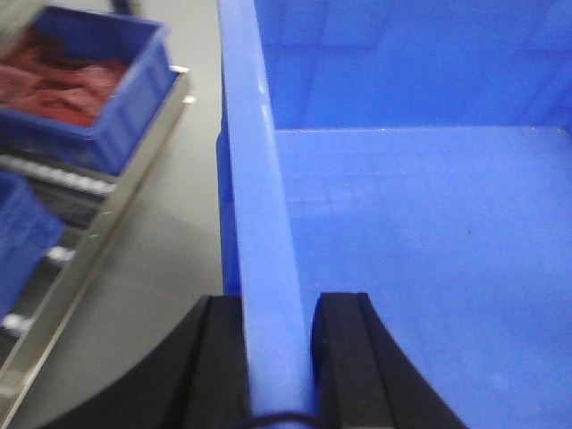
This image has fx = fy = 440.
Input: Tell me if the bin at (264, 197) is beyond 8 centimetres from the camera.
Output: yep
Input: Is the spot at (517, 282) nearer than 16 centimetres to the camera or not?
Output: nope
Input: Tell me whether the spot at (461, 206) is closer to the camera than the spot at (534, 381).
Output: nope
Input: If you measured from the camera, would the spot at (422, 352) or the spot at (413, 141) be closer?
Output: spot at (422, 352)
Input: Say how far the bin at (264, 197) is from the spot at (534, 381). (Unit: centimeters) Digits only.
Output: 26.0
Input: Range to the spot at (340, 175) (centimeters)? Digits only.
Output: 35.2
